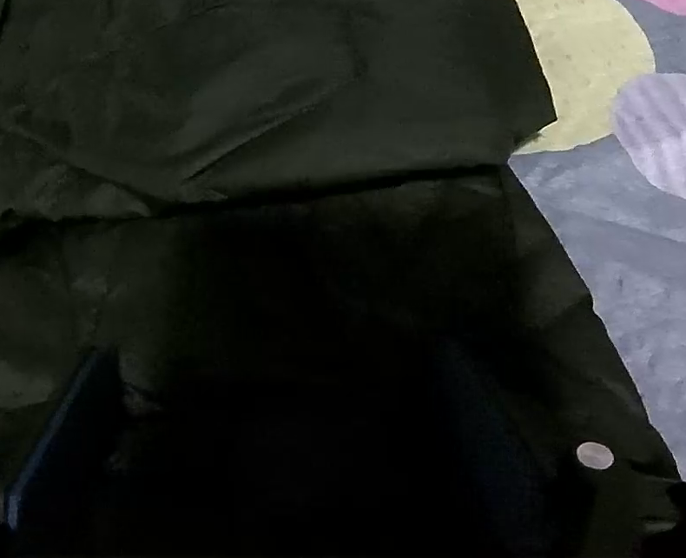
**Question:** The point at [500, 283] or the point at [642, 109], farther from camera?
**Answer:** That's the point at [642, 109].

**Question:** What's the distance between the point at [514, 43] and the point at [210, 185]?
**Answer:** Estimated: 9.2 centimeters.

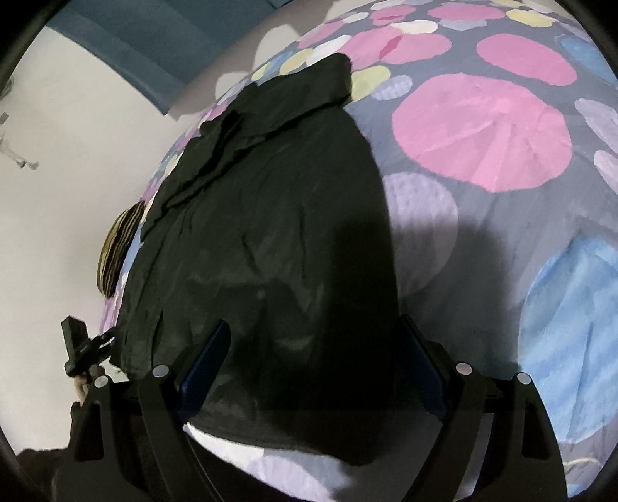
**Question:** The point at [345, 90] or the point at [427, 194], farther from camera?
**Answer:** That's the point at [345, 90].

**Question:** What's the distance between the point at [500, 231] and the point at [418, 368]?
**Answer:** Estimated: 7.9 centimeters.

